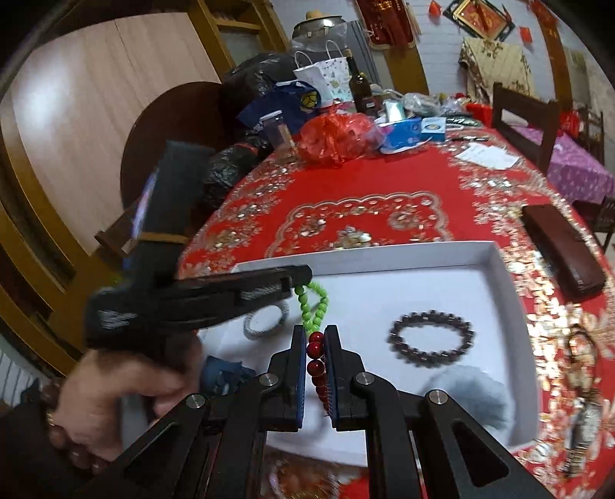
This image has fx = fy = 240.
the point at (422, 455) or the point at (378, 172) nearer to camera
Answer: the point at (422, 455)
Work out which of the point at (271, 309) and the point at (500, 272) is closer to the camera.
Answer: the point at (500, 272)
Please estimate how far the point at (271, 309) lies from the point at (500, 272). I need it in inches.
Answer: 10.6 inches
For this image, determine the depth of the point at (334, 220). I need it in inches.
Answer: 15.1 inches
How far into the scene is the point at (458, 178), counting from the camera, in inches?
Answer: 14.1 inches
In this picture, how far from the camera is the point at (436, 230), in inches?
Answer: 11.5 inches
